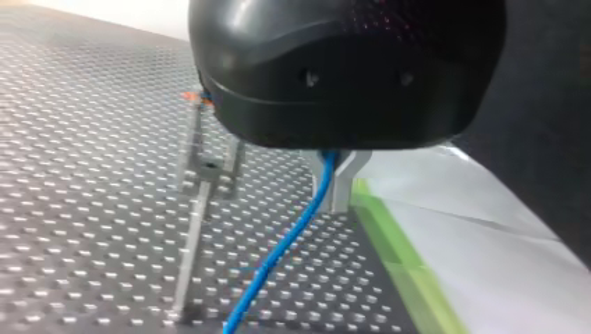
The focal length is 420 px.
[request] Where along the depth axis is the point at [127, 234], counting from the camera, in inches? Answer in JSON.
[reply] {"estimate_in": 13.5}
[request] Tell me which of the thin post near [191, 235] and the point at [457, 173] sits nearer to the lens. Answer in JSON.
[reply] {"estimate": "thin post near [191, 235]"}
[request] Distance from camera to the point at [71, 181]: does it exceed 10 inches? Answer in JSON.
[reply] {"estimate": true}
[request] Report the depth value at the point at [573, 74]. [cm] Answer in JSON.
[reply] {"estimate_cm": 66.5}
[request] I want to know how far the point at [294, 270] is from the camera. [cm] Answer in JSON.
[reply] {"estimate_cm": 36.7}
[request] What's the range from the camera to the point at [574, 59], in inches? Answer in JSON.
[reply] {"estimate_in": 26.2}
